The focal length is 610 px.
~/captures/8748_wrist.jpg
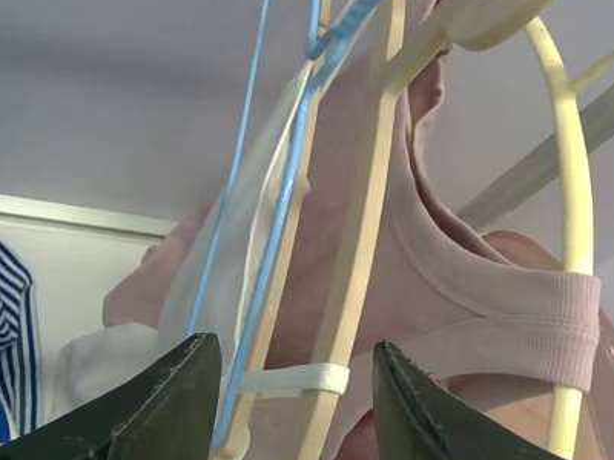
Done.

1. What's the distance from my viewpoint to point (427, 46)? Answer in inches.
8.8 in
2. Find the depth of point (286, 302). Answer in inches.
16.2 in
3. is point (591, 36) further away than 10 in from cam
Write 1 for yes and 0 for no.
1
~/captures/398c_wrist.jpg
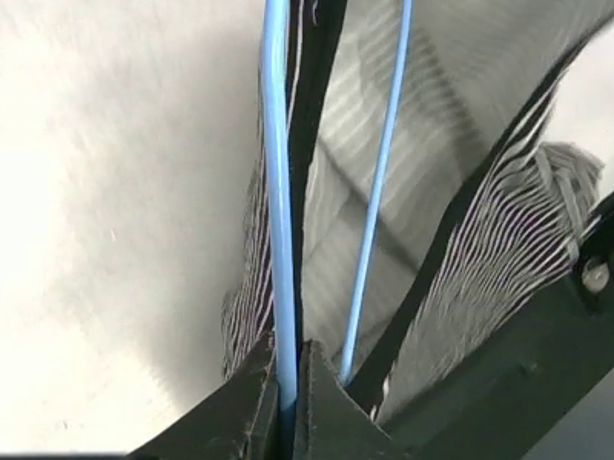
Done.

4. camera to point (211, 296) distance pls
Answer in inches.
15.4 in
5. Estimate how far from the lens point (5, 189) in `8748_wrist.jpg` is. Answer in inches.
24.9 in
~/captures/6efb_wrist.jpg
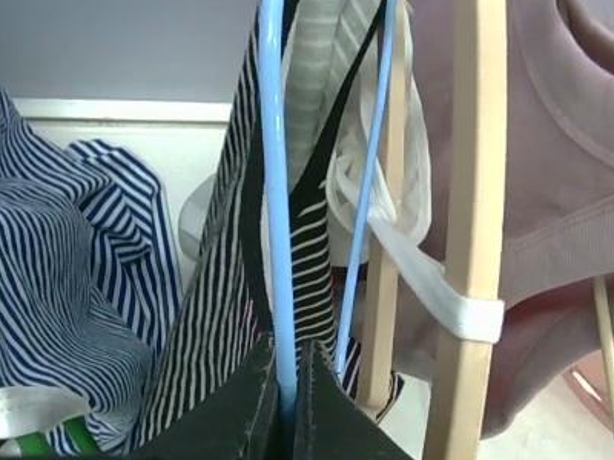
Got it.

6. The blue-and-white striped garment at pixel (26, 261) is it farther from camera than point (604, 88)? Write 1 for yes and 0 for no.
1
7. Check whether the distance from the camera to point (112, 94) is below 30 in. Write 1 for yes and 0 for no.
1
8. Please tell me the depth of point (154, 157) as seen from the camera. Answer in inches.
24.0 in
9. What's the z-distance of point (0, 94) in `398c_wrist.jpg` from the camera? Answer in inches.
13.9 in
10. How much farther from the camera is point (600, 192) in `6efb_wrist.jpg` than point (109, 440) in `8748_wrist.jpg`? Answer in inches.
4.4 in
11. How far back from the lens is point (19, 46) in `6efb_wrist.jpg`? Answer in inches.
21.3 in
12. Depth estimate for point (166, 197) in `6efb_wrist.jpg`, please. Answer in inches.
23.4 in
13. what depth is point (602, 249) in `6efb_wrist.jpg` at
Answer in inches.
7.3 in
